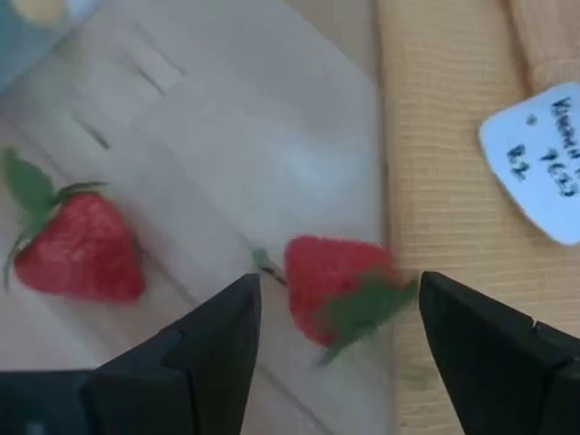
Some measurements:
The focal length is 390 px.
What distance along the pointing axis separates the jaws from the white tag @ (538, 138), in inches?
1.3 inches
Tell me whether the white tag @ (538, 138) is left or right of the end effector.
right
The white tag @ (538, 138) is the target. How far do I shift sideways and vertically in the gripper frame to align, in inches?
right by 2.6 inches / up by 1.4 inches
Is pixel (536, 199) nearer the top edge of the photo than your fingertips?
yes
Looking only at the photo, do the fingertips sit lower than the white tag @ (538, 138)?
yes
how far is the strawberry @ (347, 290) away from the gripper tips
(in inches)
0.3 inches
